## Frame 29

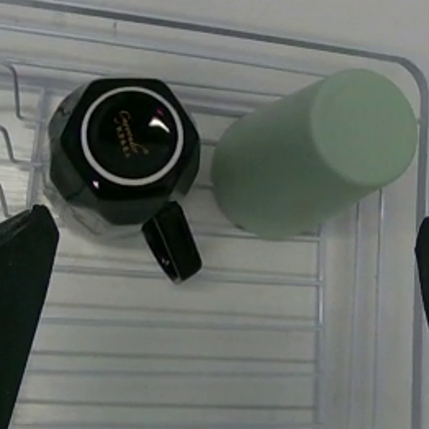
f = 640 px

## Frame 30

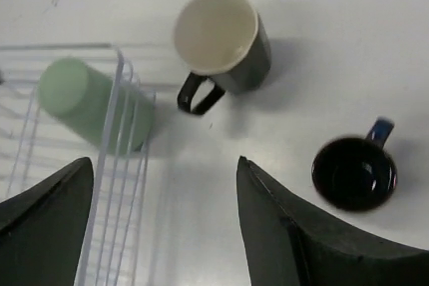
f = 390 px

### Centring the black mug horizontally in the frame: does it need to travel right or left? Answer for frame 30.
Left.

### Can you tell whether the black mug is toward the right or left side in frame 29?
Left.

